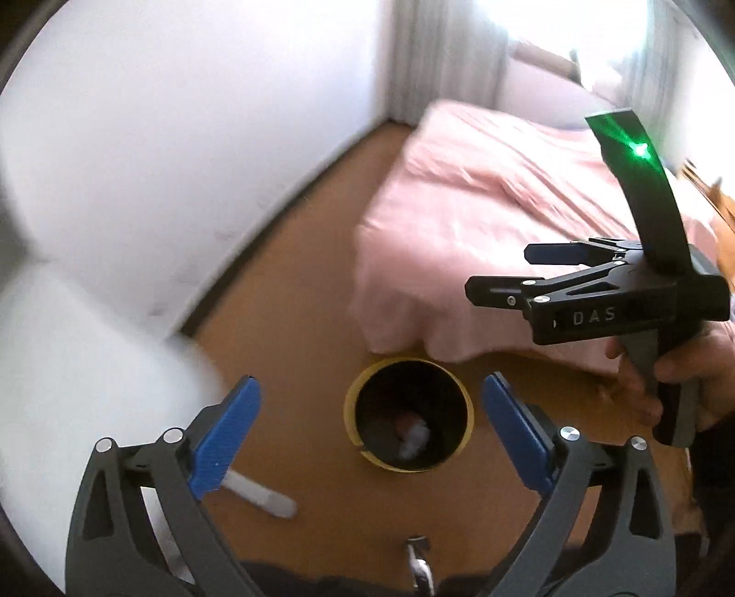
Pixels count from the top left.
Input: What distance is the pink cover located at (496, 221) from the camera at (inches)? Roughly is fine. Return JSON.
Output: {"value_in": 26}
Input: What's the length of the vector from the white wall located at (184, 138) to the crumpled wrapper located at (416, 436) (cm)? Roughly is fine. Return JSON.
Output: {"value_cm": 104}
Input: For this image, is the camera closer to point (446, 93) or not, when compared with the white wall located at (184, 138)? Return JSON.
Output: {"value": false}
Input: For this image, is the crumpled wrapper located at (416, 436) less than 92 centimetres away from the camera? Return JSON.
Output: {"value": true}
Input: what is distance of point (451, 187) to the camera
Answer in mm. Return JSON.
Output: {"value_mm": 741}
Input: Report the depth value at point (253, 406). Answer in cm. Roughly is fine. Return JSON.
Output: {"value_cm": 10}
